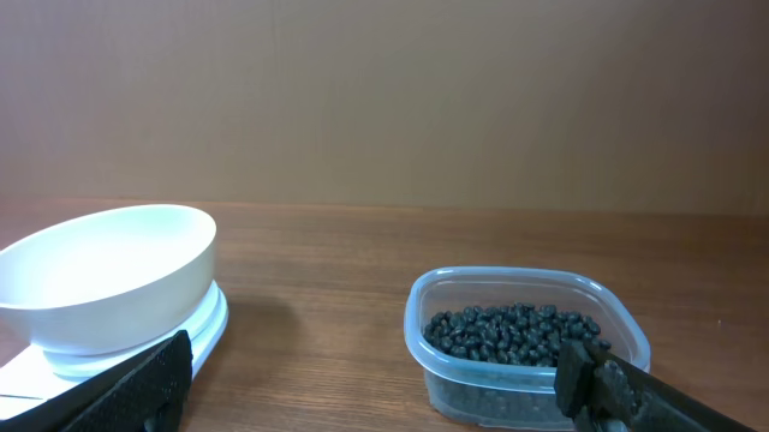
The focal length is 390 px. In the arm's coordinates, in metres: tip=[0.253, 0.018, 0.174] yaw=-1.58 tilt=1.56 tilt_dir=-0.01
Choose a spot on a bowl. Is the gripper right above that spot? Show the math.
Bowl: pixel (108, 275)
Going straight down, the gripper lands: below the image
Error right in the image ≈ -0.269 m
Error up in the image ≈ 0.245 m
Image right, in the arm's axes = (cos(yaw), sin(yaw)) = (cos(-1.58), sin(-1.58)) = (-0.009, -1.000)
Image up, in the arm's axes = (-sin(yaw), cos(yaw)) = (1.000, -0.009)
Move = error right × image right + error up × image up = -0.269 × (-0.009, -1.000) + 0.245 × (1.000, -0.009) = (0.247, 0.267) m
Goal = tip + move = (0.253, 0.018) + (0.247, 0.267) = (0.500, 0.285) m
Distance to move = √(0.247² + 0.267²) = 0.364 m
Lined up (within 0.02 m)? 0.364 ≥ 0.02, so no
